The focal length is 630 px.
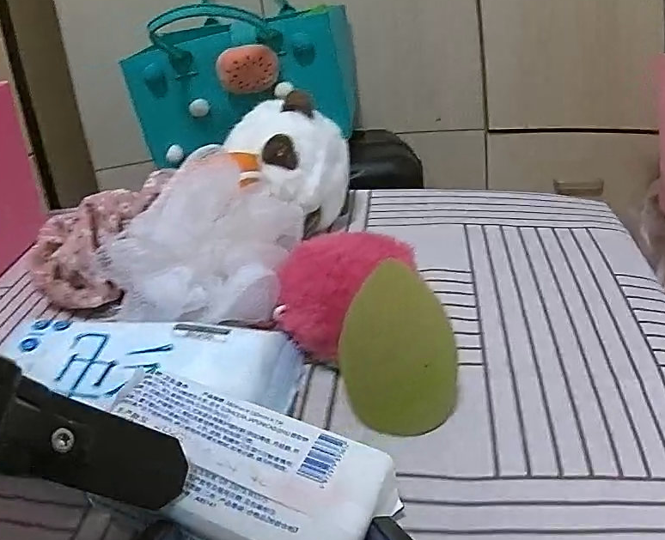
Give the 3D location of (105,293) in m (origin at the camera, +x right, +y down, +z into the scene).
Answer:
(-0.105, 0.009, 0.286)

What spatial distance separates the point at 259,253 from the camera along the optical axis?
0.258 m

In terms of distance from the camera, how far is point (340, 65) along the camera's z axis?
87.2 centimetres

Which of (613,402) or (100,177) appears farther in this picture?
(100,177)

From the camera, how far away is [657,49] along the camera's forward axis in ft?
3.322

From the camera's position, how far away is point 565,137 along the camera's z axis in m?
1.098

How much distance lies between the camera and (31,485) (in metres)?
0.190

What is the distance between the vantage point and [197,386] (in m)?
0.158

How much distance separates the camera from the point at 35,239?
0.400 metres

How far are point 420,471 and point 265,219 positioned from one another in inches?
4.85

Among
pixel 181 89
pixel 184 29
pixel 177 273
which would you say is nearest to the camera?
pixel 177 273

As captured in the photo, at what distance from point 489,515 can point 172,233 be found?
16.2cm

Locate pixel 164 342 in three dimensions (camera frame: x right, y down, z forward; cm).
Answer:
(-6.2, 2.6, 23.2)

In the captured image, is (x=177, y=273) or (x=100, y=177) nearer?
(x=177, y=273)

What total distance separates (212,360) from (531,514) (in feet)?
0.395

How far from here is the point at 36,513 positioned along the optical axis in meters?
0.178

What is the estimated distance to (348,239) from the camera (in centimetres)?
25.2

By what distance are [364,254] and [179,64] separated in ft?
2.343

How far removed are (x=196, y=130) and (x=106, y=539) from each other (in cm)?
80.2

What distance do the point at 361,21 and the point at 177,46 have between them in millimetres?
328

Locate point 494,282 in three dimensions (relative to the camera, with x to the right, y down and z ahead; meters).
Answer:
(0.076, 0.004, 0.296)

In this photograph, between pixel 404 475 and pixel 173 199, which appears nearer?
pixel 404 475

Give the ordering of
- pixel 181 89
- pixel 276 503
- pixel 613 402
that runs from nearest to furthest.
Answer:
pixel 276 503
pixel 613 402
pixel 181 89
